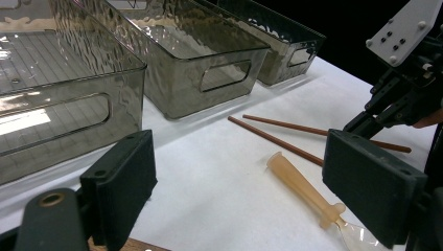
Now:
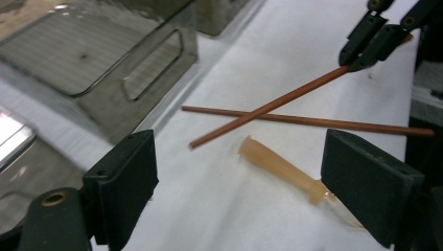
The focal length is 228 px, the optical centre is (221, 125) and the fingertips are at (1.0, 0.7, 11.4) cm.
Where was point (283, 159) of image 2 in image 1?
[305, 180]
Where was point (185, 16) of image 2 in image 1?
[259, 55]
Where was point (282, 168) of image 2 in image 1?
[303, 187]
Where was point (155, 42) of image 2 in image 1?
[234, 59]
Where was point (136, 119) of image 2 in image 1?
[192, 108]
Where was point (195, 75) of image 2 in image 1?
[244, 103]
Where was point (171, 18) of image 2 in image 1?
[251, 50]
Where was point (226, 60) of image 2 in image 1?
[270, 103]
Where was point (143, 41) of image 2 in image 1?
[229, 52]
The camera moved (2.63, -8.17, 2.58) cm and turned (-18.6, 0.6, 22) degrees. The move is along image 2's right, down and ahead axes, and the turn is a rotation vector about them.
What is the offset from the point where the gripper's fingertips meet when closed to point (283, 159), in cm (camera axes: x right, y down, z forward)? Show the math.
In image 1: (305, 180)
Lens distortion: small
Without the rotation = (305, 180) rotated by (18.6, -0.6, -22) degrees = (302, 72)
Disparity in y = 72 − 159 = -87 px
Pixels from centre = 72 − 125 = -53 px
Depth = (focal length × move down − pixels from centre × move ahead) ÷ disparity = (228 × (-8.17) − (-53) × 2.58) ÷ (-87) = (-1862.76 − (-136.74)) ÷ (-87) = -1726.02 ÷ (-87) = 19.8 cm
Right of the camera = (x − centre x) × depth ÷ focal length = (283 − 221) × 19.8 ÷ 228 = 5.4 cm
Down from the camera = (y − centre y) × depth ÷ focal length = (159 − 125) × 19.8 ÷ 228 = 3.0 cm
Offset = (right, down, depth) − fingertips = (5.4, 3.0, 19.8) − (1.0, 0.7, 11.4) = (4.4, 2.3, 8.4) cm
Between the fingers? no
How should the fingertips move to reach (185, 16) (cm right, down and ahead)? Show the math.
In image 1: (259, 55)
Lens distortion: small
Without the rotation = (259, 55) rotated by (18.6, -0.6, -22) degrees = (213, -48)
Disparity in y = -48 − 16 = -64 px
Pixels from centre = -48 − 125 = -173 px
Depth = (focal length × move down − pixels from centre × move ahead) ÷ disparity = (228 × (-8.17) − (-173) × 2.58) ÷ (-64) = (-1862.76 − (-446.34)) ÷ (-64) = -1416.42 ÷ (-64) = 22.1 cm
Right of the camera ≈ -3.5 cm
Down from the camera ≈ -10.7 cm
Offset = (right, down, depth) − fingertips = (-3.5, -10.7, 22.1) − (1.0, 0.7, 11.4) = (-4.5, -11.4, 10.7) cm
Between the fingers? no
